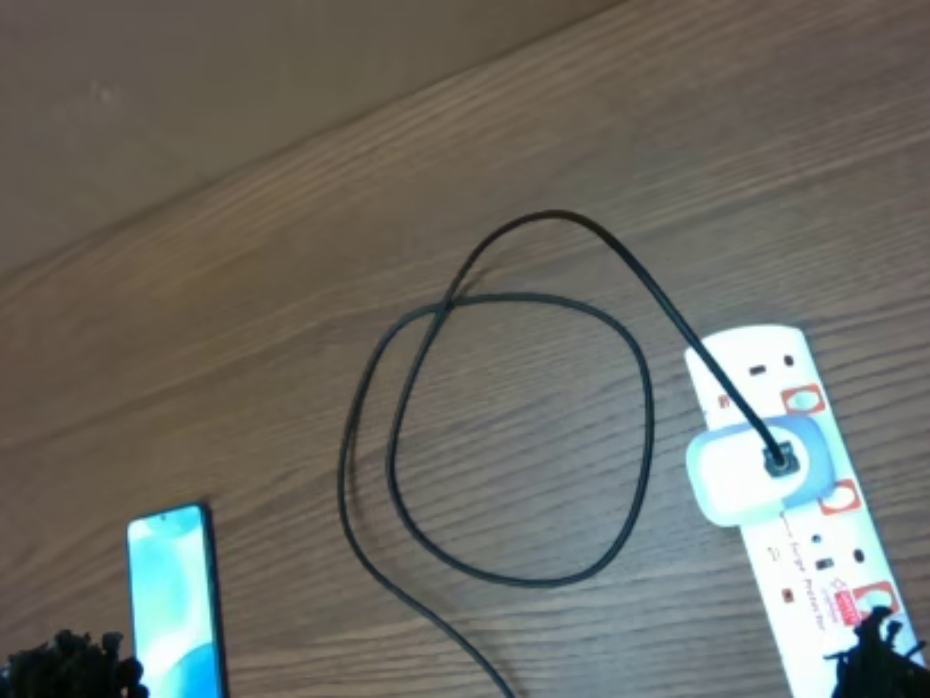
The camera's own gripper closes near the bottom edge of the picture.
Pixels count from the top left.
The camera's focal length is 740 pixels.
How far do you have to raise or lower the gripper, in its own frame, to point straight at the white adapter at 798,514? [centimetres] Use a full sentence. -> The TCP, moving up or down in the tool frame to center on the white adapter at 798,514, needs to go 14.2 cm down.
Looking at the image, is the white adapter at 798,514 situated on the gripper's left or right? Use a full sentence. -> From the hand's current position, the white adapter at 798,514 is to the right.
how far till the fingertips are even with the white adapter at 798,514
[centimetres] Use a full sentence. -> Ignoring sideways offset, the white adapter at 798,514 is ahead of the fingertips along the approach axis by 26.0 cm.
